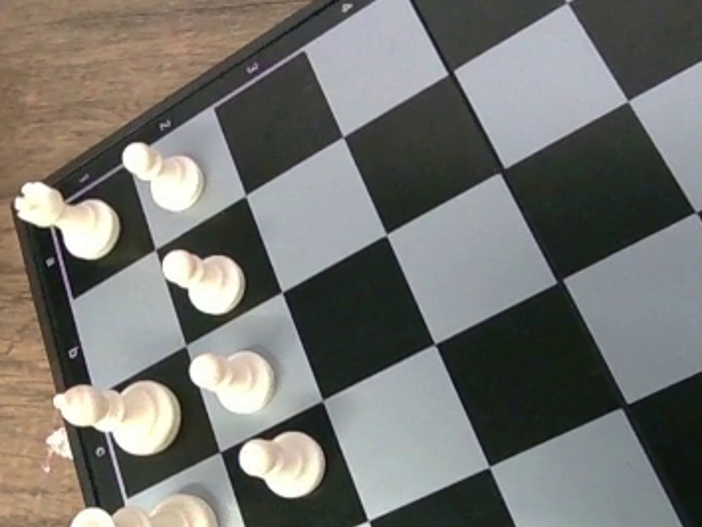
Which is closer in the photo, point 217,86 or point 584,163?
point 584,163

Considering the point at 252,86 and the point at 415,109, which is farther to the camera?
the point at 252,86

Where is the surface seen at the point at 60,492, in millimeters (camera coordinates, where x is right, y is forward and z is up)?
(-91, 235, -71)

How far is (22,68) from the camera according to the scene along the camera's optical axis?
0.293 metres

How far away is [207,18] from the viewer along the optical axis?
10.40 inches

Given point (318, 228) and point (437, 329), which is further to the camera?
point (318, 228)

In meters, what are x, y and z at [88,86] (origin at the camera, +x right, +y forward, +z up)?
(-0.092, 0.277, 0.062)

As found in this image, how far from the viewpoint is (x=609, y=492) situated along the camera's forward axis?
160 mm

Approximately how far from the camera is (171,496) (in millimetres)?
200

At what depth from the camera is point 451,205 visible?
7.60 inches

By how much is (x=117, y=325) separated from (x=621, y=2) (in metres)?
0.157

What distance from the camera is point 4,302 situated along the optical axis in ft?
0.868

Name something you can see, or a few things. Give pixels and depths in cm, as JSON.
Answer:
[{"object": "board", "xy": [593, 262], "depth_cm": 17.6}]

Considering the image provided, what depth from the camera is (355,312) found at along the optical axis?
194 mm

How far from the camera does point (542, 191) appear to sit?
0.185 m

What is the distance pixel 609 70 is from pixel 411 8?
57 mm

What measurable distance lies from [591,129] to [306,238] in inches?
2.98

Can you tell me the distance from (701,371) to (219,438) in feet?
0.384
